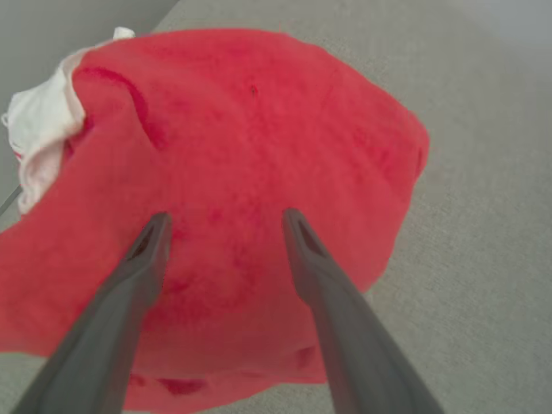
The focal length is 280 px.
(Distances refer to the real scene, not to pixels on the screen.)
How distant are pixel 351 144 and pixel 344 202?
4.1 centimetres

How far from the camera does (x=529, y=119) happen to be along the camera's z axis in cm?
26.6

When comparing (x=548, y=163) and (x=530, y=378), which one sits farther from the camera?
(x=548, y=163)

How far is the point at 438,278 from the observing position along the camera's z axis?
20.8 cm

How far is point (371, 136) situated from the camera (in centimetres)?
18.9

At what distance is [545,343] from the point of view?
0.219 m

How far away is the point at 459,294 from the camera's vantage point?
0.210 m

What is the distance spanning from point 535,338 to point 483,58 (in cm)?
23.9

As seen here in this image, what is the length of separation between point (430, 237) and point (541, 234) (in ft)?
0.334

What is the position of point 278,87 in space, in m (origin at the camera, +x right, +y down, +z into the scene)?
(0.001, -0.078, 0.182)

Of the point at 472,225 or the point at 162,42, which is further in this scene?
the point at 472,225

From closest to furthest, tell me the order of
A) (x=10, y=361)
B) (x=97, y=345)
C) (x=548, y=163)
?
(x=97, y=345)
(x=10, y=361)
(x=548, y=163)

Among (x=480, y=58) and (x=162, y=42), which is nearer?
(x=162, y=42)

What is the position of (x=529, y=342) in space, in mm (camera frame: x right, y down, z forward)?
(180, 97, 216)

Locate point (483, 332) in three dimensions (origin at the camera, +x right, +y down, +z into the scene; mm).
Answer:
(142, 86, 209)

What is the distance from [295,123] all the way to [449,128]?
13.9cm

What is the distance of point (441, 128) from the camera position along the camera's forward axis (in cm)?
23.5

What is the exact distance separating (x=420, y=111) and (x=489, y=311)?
0.506 ft

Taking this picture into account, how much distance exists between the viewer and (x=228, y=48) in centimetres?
17.5

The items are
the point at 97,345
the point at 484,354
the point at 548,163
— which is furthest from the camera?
the point at 548,163

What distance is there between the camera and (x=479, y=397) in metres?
0.201

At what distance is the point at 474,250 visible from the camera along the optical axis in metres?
0.218

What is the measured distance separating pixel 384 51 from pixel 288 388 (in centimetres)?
26.5
